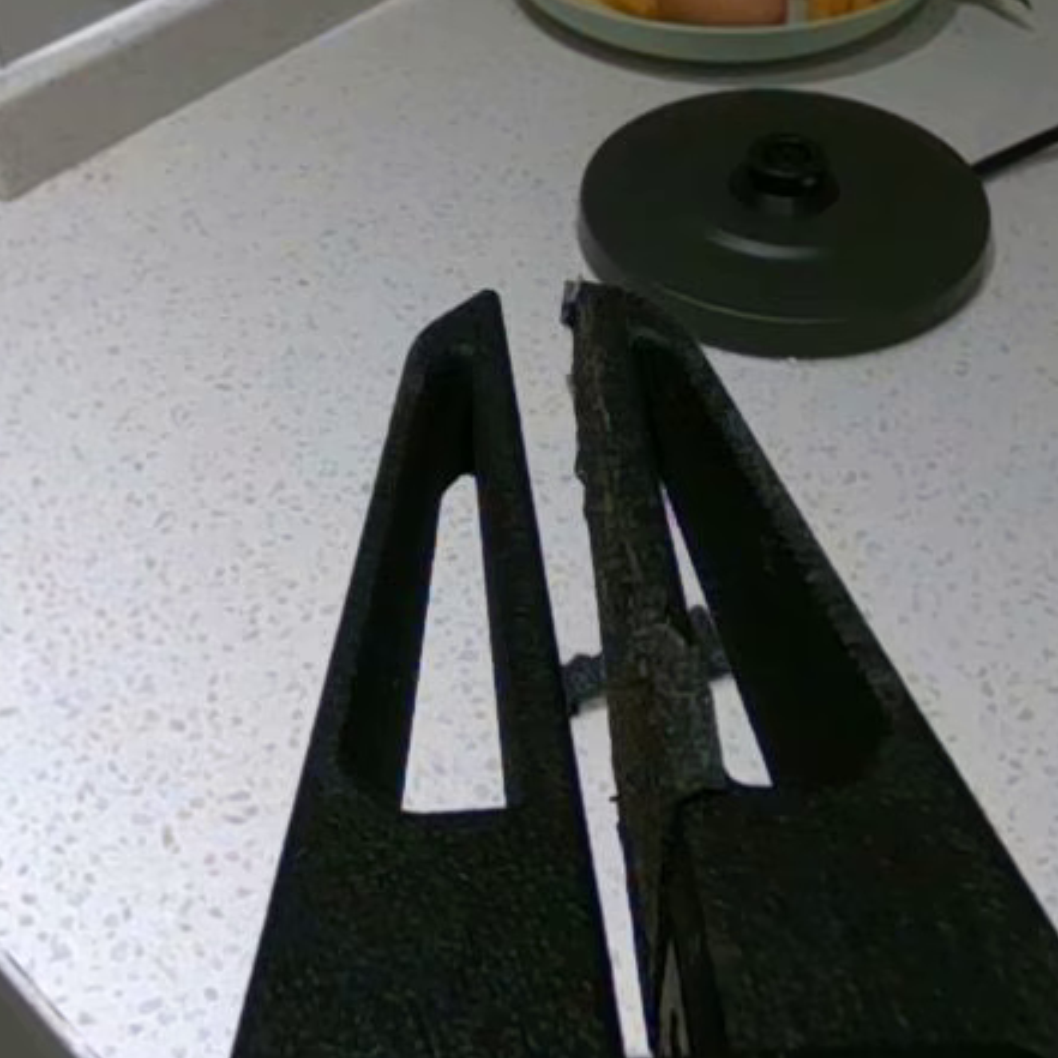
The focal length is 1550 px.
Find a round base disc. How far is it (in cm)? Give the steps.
Pixel: (780, 209)
Opposite edges: (581, 223), (989, 223)
Apparent span = 989 - 581 = 408 px
True span ≈ 13.7 cm
Distance from the camera = focal length × true span / apparent span = 1550 × 13.7 / 408 = 52.0 cm
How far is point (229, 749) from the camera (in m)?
0.396
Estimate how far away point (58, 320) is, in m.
0.528
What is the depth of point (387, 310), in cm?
52.3
